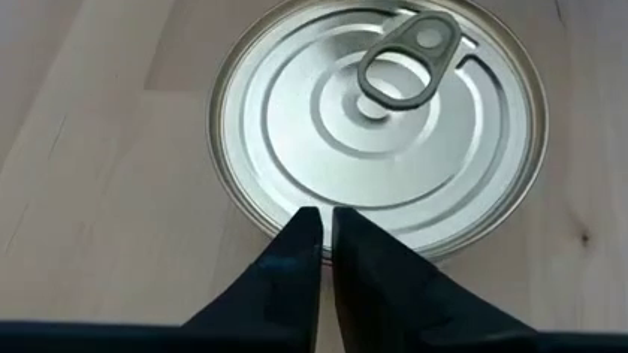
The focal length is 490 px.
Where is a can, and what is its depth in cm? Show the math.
Location: (380, 114)
Opposite edges: (209, 110), (545, 124)
Span in pixels = sqrt((545 - 209)^2 + (124 - 110)^2) = 336 px
Physical span ≈ 8.0 cm
Depth = focal length * physical span / span in pixels = 490 * 8.0 / 336 = 11.7 cm
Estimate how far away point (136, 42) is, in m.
0.19
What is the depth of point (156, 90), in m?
0.18
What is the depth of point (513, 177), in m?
0.11
